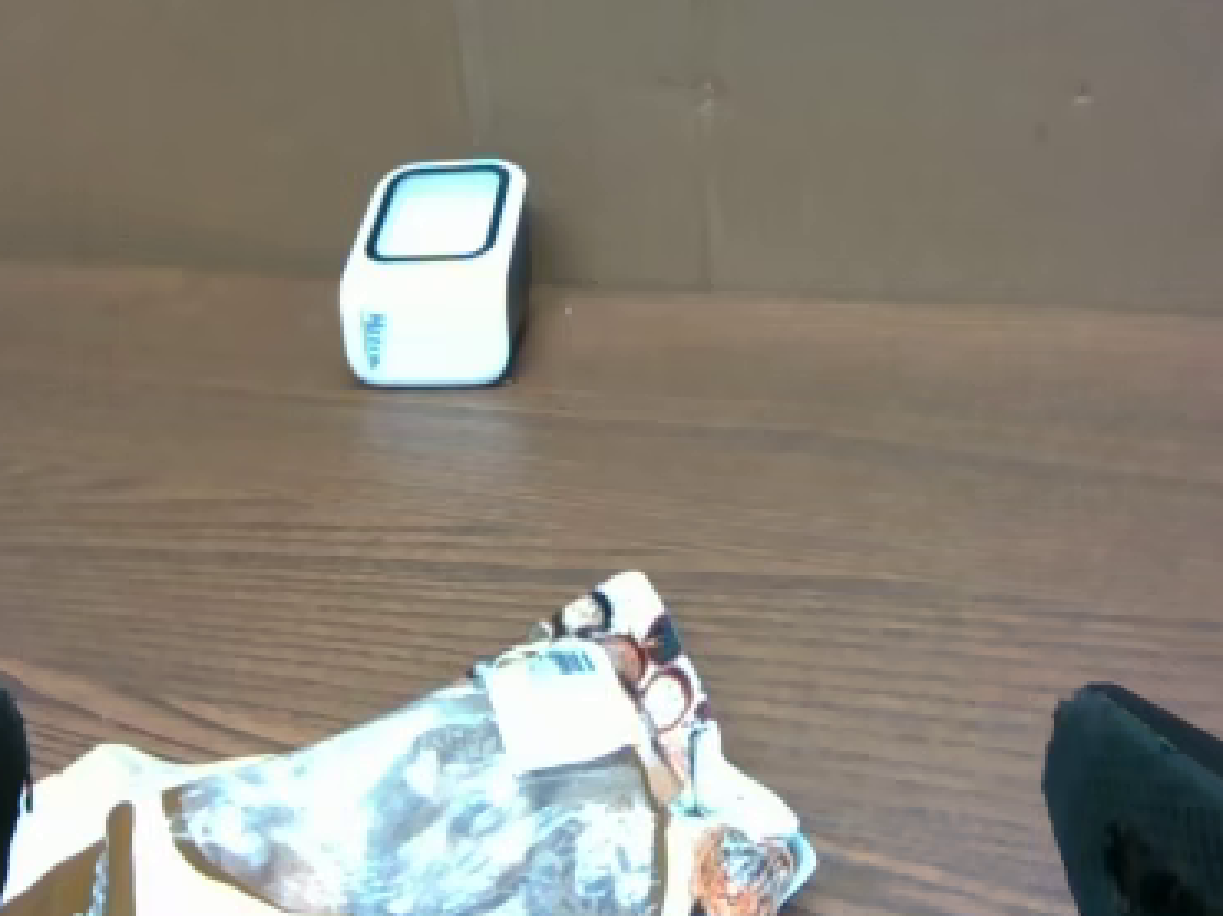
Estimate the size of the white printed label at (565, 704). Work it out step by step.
True size ~ 3.8 cm
Edge pixels: (497, 725), (623, 687)
Size in the image = sqrt((623 - 497)**2 + (725 - 687)**2) = 132 px
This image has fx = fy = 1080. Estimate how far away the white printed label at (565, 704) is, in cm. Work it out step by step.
Depth = focal length * true size / size in the image = 1080 * 3.8 / 132 = 31.1 cm
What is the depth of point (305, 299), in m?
0.705
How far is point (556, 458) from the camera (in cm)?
49.3
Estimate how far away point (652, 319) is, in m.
0.620
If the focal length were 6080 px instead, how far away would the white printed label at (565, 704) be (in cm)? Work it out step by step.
Depth = focal length * true size / size in the image = 6080 * 3.8 / 132 = 175.0 cm
